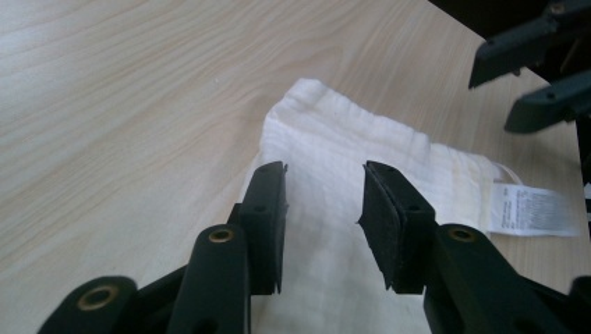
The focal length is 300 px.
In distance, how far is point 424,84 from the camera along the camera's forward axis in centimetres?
26.0

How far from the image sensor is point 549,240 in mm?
212

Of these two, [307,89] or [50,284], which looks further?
[307,89]

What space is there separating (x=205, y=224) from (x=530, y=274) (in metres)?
0.20

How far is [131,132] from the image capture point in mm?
149

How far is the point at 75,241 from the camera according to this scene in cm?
11.9

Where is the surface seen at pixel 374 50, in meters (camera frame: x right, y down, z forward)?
(0.068, -0.101, 0.261)

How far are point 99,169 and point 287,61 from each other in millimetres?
138

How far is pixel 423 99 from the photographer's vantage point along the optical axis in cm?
24.8

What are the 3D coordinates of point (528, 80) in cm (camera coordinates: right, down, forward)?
(26.0, -9.8, 33.5)

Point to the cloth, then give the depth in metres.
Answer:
(349, 139), 0.182 metres

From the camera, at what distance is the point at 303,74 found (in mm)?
214

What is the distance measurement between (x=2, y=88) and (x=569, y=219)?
367 mm

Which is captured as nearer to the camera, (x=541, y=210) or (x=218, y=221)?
(x=218, y=221)

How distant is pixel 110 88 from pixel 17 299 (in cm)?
10.3

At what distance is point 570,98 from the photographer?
0.12 m

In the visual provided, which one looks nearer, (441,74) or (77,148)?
(77,148)

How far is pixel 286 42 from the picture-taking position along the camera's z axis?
22.6cm
